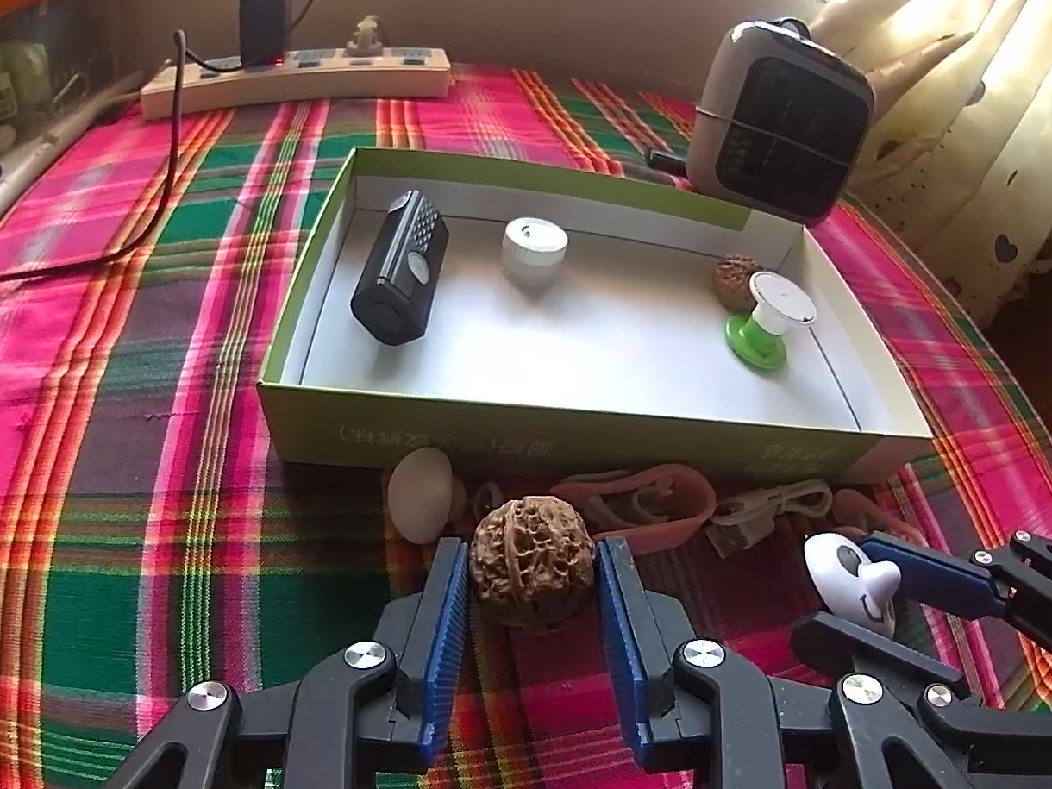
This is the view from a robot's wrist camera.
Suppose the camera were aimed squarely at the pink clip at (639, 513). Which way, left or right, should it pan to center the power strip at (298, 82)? left
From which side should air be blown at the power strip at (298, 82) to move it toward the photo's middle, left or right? left
